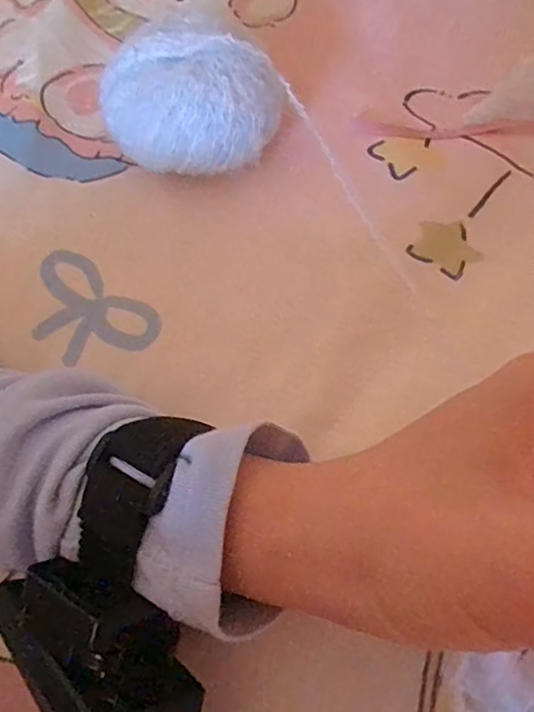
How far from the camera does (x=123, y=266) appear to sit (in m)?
0.256

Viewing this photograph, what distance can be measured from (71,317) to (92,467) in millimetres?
102

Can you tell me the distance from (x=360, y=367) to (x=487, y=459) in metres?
0.106

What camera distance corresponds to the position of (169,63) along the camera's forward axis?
0.256 m

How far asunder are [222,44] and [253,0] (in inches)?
4.91

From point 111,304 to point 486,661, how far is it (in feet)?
0.624

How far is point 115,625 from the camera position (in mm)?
160

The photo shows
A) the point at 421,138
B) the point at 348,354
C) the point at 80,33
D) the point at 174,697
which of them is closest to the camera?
the point at 174,697

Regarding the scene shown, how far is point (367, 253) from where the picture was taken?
256 mm

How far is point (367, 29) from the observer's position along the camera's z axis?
0.336 meters

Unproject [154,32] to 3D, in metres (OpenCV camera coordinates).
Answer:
(-0.053, -0.151, 0.267)

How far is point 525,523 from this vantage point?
0.113 metres

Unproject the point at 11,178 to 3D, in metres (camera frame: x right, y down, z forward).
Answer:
(-0.126, -0.087, 0.280)

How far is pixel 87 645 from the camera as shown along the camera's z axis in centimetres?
15.7

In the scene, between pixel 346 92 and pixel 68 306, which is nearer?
pixel 68 306

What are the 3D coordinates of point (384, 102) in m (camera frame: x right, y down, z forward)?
(0.063, -0.136, 0.304)

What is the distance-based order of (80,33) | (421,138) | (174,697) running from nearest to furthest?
(174,697), (421,138), (80,33)

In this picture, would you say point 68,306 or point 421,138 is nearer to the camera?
point 68,306

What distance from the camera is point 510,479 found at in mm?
123

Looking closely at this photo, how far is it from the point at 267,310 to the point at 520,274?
0.378 feet

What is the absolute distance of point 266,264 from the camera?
25.8 centimetres

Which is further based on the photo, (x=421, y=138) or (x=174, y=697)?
(x=421, y=138)
